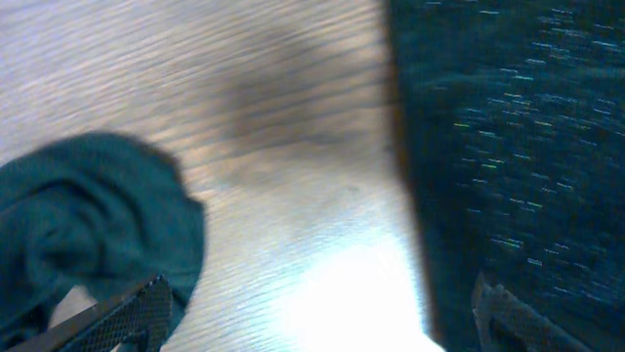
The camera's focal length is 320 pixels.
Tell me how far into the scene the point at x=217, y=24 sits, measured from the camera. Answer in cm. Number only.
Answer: 24.6
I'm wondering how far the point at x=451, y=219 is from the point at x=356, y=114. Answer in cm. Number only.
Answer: 10.2
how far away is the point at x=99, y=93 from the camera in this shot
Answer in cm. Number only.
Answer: 24.6
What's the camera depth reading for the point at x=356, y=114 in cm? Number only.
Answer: 23.5
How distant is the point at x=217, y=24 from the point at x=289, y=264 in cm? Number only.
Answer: 19.1
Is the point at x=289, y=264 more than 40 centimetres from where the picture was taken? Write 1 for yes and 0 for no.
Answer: 0
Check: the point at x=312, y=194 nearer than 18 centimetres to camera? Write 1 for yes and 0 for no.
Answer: 0
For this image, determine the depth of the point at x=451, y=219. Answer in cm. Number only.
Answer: 22.6
